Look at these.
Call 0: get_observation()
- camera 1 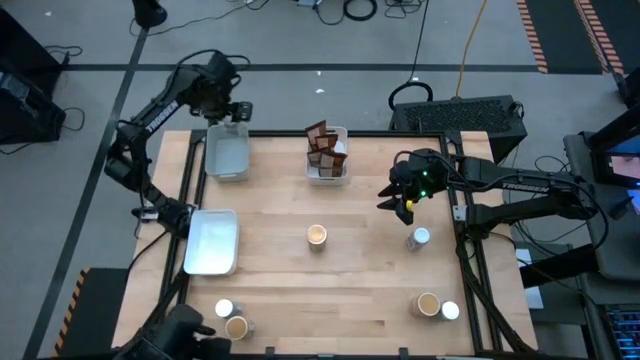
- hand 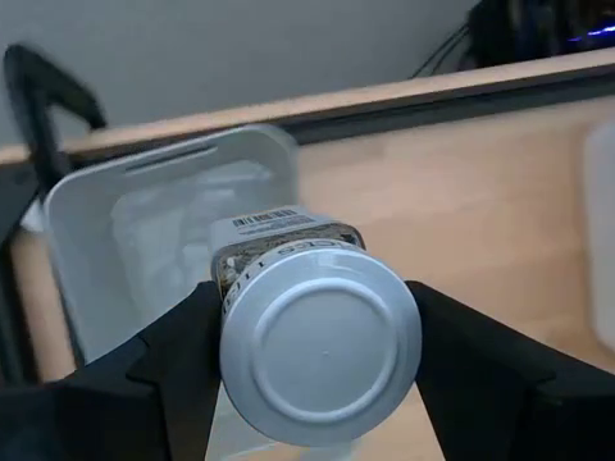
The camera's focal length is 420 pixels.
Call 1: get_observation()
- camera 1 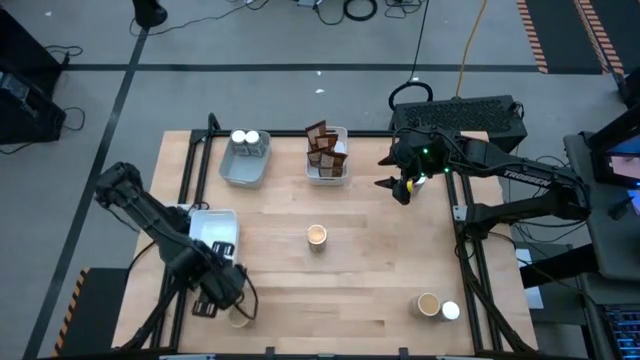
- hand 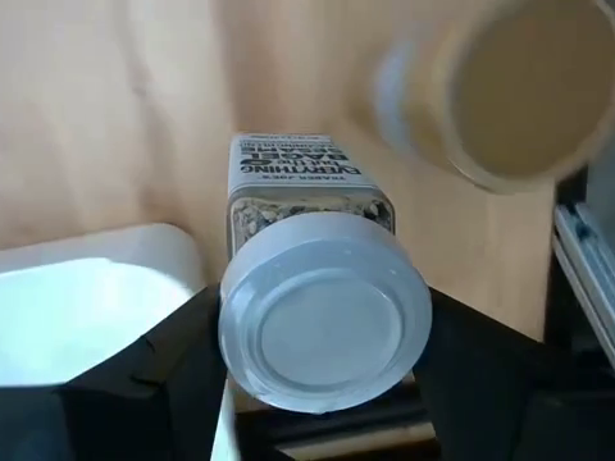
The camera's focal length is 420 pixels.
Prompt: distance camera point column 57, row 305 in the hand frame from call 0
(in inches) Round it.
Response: 11

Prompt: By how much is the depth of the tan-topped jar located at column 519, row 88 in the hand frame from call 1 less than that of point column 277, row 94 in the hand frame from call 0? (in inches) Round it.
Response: 38

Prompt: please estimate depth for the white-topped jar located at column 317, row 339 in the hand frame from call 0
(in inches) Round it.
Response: 3

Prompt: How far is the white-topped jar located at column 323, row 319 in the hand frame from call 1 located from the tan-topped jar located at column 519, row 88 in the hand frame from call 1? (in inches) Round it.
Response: 3

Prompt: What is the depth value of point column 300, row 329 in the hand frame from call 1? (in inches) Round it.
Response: 3

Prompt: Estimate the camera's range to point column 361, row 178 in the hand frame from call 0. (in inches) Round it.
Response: 12

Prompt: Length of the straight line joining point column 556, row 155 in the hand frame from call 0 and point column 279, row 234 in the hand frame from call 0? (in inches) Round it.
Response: 11

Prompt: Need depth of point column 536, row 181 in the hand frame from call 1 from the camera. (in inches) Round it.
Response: 5

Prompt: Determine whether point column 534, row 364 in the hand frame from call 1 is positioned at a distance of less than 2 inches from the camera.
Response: No

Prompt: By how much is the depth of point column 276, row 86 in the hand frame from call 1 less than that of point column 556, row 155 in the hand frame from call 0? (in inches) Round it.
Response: 4

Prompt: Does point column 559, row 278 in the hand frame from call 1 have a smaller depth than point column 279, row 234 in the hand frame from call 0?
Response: No

